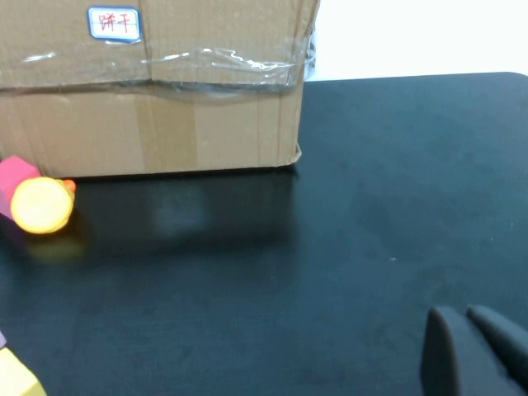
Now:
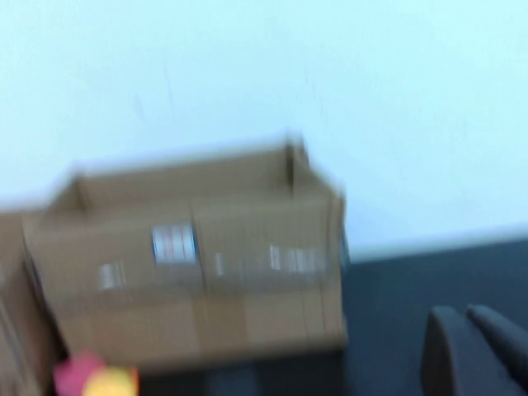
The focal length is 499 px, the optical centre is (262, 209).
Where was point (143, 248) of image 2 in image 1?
[75, 12]
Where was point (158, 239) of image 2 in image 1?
[94, 3]
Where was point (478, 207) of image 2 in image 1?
[457, 37]
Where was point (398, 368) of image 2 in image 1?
[346, 185]
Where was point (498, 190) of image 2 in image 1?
[482, 20]
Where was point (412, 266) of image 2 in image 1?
[376, 91]
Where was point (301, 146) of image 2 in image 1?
out of view
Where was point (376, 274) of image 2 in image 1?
[338, 96]
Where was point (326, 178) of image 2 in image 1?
out of view
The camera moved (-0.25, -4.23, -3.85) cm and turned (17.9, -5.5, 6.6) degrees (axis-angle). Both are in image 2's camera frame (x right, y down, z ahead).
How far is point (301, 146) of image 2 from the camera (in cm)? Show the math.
In image 1: out of view, so can't triangulate
Depth ≈ 60.0 cm
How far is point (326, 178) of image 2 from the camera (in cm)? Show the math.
In image 1: out of view, so can't triangulate
Depth ≈ 47.8 cm
